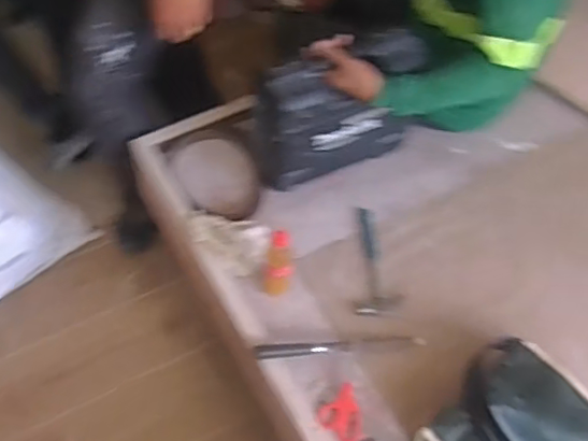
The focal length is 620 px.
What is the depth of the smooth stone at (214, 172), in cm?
139.2
